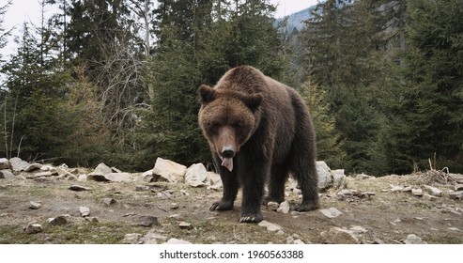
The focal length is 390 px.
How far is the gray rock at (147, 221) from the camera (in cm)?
415.6
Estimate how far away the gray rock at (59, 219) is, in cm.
400.0
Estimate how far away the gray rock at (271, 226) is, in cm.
426.6
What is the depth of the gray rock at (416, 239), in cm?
423.0
